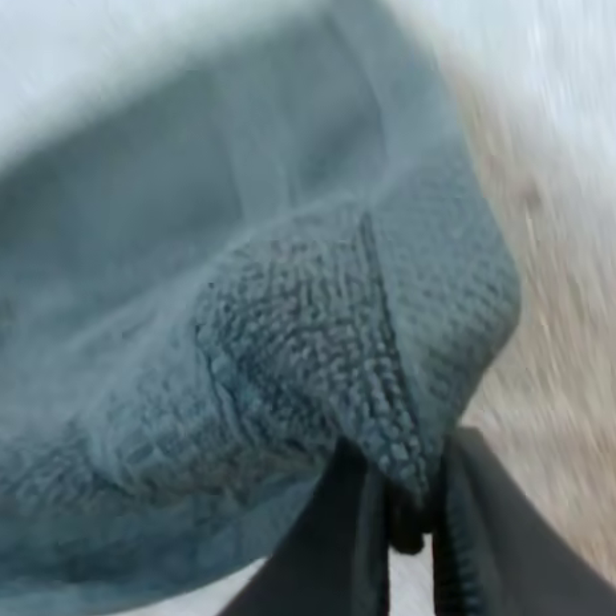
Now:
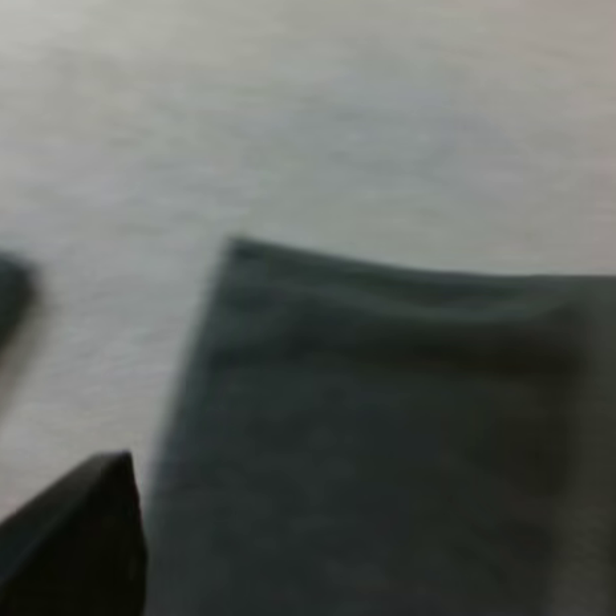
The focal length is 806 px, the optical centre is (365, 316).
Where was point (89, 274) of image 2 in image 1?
out of view
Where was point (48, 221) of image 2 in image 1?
out of view
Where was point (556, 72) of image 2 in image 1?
out of view
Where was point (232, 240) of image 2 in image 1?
out of view
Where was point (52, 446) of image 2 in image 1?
out of view
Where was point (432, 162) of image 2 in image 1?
out of view
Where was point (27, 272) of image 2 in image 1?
out of view
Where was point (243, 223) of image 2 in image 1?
out of view
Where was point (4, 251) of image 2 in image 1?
out of view
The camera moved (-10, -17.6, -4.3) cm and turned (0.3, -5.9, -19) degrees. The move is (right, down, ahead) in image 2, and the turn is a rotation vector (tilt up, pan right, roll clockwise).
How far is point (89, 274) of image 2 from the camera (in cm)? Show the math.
Match in image 1: out of view, so can't triangulate
Depth by eye ≈ 47.3 cm
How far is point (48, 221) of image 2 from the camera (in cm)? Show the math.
Match in image 1: out of view, so can't triangulate
Depth by eye ≈ 49.0 cm
